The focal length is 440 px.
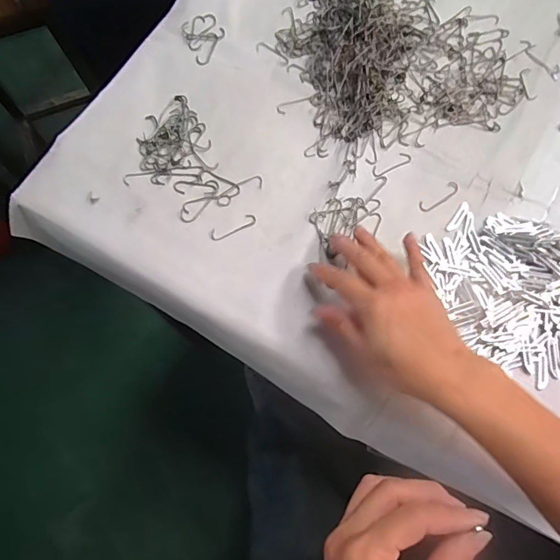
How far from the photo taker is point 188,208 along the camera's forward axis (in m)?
0.418

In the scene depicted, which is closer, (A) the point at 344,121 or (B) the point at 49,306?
(A) the point at 344,121

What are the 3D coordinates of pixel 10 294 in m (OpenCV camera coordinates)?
(-0.764, 0.040, 1.253)

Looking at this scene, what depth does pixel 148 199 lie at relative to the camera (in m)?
0.422

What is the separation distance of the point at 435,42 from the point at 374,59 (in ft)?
0.256

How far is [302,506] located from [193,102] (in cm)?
49.9

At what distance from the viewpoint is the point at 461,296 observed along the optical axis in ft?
1.275

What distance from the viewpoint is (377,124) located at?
1.449 feet

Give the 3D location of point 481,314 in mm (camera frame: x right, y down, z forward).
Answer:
(174, 30, 380)

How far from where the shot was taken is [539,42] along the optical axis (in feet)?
1.577

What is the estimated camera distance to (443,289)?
0.393 meters

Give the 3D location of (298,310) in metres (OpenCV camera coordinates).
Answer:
(0.017, 0.027, 0.385)

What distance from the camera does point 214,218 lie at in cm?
41.6

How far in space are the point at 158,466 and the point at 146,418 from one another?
12.5cm

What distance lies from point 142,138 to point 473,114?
0.336 metres

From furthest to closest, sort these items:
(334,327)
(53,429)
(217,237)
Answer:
1. (53,429)
2. (217,237)
3. (334,327)

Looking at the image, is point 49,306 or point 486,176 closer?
point 486,176

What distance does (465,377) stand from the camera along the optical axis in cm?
28.8

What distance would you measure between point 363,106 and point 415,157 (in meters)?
0.072

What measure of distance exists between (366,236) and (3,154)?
0.976m

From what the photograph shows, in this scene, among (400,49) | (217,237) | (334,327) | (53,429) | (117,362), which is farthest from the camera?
(117,362)

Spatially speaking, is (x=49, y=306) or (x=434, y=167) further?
(x=49, y=306)

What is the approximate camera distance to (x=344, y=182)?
1.385ft
